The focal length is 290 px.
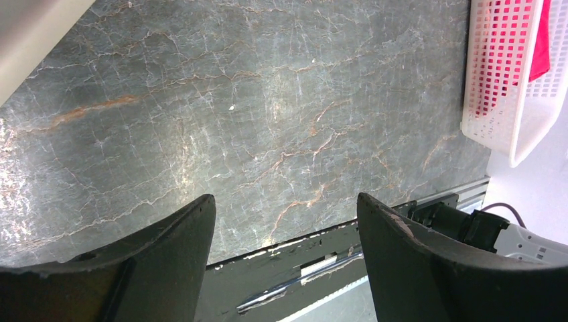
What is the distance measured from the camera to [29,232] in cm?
19.8

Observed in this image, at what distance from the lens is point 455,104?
21.09 inches

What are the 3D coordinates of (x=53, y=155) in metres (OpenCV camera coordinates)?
(-0.160, -0.004, 0.195)

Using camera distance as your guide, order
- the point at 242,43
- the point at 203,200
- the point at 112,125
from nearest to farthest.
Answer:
the point at 203,200, the point at 112,125, the point at 242,43

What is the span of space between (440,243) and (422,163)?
1.566 ft

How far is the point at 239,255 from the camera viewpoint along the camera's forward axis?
0.319 metres

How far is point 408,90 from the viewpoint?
1.411 feet

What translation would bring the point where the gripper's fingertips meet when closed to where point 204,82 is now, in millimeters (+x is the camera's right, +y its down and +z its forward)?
(-69, -86, 94)

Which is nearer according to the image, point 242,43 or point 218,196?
point 242,43

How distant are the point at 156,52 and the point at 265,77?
9.9 cm

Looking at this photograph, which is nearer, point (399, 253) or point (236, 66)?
point (399, 253)

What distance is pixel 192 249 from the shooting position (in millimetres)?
112

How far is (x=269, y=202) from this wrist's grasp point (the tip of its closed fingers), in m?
0.176

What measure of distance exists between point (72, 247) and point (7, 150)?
0.266 ft

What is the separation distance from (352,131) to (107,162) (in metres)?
0.275

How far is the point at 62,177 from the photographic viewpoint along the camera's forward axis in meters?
0.201

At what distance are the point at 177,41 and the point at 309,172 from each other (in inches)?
7.81

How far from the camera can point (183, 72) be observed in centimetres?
23.1

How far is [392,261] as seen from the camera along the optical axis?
98 millimetres

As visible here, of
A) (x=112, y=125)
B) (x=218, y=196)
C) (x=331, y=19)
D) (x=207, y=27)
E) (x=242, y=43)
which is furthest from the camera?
(x=331, y=19)

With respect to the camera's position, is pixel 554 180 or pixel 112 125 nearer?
pixel 112 125

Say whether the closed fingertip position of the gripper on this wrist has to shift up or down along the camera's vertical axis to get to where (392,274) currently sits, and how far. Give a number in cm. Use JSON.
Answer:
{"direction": "down", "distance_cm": 1.9}

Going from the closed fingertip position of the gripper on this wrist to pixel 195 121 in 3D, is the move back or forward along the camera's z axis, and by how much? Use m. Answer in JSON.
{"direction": "forward", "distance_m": 0.098}

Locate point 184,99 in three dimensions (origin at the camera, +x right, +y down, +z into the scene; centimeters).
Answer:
(-8.5, -5.1, 23.7)

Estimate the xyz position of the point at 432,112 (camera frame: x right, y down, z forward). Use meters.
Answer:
(0.245, -0.084, 0.491)

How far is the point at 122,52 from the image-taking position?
0.203 meters

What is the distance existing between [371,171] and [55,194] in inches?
14.33
